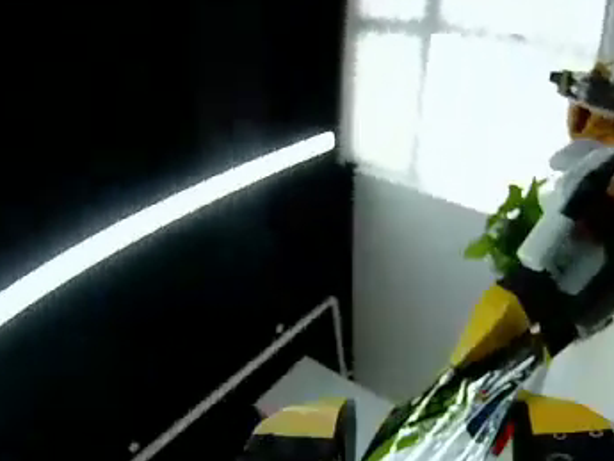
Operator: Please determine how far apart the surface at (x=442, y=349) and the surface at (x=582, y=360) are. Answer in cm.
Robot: About 258.6 cm
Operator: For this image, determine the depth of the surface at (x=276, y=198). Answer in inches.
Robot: About 114.1 in
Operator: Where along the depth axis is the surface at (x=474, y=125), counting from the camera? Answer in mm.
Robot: About 2159 mm
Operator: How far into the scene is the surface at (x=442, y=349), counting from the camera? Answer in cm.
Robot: About 298.6 cm
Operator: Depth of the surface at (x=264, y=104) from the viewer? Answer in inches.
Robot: About 98.4 in
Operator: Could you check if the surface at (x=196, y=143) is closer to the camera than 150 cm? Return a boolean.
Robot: False
